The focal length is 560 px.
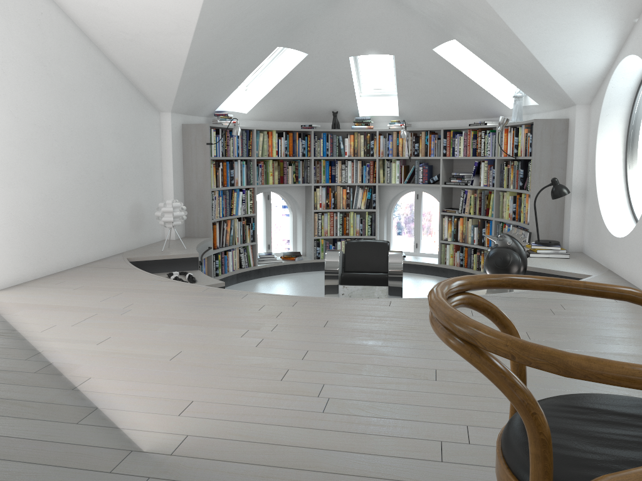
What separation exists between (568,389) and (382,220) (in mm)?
6140

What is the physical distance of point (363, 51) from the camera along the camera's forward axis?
6.94m

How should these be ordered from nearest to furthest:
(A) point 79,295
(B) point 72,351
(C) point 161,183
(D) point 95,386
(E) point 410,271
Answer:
1. (D) point 95,386
2. (B) point 72,351
3. (A) point 79,295
4. (C) point 161,183
5. (E) point 410,271

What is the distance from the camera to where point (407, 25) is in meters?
6.34

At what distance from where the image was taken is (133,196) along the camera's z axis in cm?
584

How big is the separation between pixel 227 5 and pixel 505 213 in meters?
4.08

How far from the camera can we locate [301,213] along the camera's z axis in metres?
8.31

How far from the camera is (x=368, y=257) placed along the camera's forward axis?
6.26 metres

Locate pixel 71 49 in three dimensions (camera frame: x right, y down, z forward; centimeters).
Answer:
(-215, -151, 480)

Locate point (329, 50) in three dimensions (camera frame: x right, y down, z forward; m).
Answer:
(0.10, -2.15, 6.88)

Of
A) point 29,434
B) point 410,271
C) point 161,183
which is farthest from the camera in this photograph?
point 410,271

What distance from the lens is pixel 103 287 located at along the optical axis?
4.15 meters

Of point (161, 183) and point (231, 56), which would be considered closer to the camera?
point (231, 56)

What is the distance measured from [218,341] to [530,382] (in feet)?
5.02

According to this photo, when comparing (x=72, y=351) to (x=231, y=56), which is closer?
(x=72, y=351)

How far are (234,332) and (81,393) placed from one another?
0.94 m

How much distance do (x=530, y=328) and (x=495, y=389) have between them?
94 cm

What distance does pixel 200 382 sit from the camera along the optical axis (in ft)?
7.82

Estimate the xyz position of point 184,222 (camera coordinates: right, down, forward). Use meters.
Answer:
(-1.66, -0.01, 6.78)

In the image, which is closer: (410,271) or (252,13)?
(252,13)

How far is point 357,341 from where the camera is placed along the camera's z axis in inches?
115

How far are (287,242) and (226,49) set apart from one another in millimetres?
22589

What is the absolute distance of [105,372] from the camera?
8.18ft
